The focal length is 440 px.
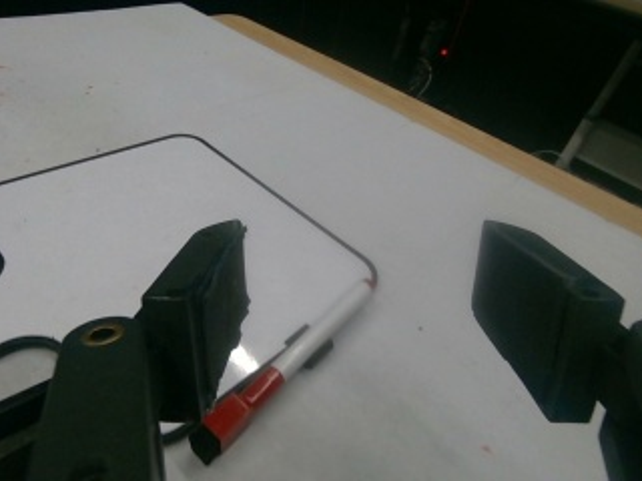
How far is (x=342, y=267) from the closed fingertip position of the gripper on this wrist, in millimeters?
150

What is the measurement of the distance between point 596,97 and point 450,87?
1.727ft

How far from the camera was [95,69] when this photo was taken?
413 mm

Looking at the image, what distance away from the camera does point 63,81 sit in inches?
15.22

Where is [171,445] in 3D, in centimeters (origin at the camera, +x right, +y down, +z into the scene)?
(-5.9, 8.2, 17.3)

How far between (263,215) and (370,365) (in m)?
0.12

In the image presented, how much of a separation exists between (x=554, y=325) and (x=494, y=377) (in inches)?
6.57

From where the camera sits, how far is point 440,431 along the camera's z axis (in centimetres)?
19.7

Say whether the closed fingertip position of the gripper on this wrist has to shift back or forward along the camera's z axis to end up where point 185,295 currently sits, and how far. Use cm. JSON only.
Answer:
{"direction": "back", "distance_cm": 4.2}

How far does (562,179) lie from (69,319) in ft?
1.45

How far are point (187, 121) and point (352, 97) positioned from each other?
180 mm

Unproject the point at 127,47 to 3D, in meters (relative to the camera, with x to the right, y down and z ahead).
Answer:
(-0.207, -0.207, 0.465)

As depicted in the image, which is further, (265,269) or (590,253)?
(590,253)

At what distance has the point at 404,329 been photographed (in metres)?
0.24

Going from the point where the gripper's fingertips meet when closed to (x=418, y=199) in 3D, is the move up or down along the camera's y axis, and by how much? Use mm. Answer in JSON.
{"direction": "up", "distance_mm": 38}

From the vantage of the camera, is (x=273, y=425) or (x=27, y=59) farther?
(x=27, y=59)

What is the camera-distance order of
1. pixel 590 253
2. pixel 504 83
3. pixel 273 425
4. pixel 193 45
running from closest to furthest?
1. pixel 273 425
2. pixel 590 253
3. pixel 193 45
4. pixel 504 83

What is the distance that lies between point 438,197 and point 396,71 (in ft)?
4.82

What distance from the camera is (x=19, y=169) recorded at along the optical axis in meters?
0.29

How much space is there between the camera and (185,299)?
0.228ft

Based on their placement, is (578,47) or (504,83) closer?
(578,47)

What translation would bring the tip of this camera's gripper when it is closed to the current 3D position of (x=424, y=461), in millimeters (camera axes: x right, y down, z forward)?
(34, 88, 73)

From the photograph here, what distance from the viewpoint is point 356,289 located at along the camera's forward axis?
0.813 feet

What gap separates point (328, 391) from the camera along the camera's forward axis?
0.20m

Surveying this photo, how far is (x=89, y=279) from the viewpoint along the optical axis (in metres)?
0.22

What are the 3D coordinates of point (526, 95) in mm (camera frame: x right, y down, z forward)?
(740, -524, 1553)

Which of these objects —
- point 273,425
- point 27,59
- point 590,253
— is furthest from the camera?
point 27,59
